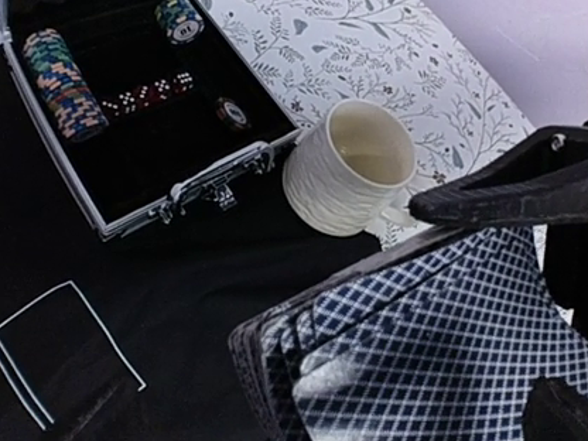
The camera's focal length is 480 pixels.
Q1. fingers to the cream mug how far
Answer in millimeters. Leave out the unit.
A1. 280

